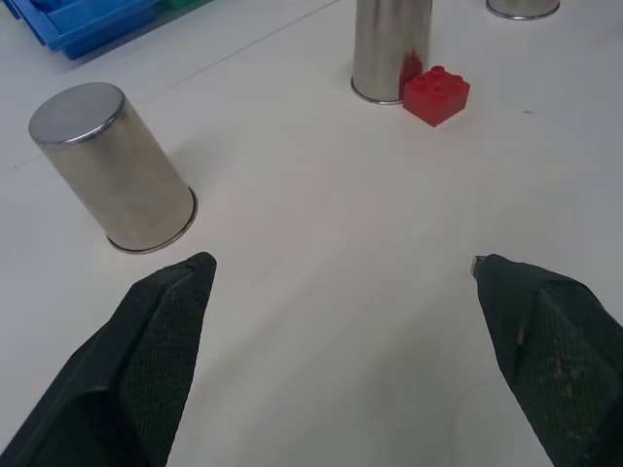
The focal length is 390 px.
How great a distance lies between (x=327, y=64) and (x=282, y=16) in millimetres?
101

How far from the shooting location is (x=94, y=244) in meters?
0.24

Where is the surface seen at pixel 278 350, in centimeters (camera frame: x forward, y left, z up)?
(18.1, 1.6, -5.5)

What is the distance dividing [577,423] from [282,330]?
5.46 inches

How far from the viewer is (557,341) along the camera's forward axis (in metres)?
0.07

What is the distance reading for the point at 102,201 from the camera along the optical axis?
0.20 m

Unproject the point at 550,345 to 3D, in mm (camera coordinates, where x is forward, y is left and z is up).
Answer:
(68, -43, -20)

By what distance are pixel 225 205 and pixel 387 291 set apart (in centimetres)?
11.5

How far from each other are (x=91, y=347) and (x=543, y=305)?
0.260 feet

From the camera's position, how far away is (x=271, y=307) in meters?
0.20

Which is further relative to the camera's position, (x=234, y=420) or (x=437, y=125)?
(x=437, y=125)

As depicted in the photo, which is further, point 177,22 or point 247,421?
point 177,22

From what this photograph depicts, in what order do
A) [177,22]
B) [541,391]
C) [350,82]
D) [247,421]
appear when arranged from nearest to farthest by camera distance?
[541,391] → [247,421] → [350,82] → [177,22]

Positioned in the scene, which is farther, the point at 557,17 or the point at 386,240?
the point at 557,17

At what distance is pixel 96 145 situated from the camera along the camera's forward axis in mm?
176

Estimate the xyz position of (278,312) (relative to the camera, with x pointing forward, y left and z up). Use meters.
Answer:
(0.194, 0.017, -0.039)

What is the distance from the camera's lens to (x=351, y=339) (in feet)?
0.58

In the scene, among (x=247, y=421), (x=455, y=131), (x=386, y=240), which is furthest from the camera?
(x=455, y=131)

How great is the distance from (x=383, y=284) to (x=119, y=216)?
0.473 feet

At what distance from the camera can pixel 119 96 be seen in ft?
0.59

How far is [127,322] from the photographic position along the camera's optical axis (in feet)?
0.22

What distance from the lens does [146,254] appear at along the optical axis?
0.23 meters
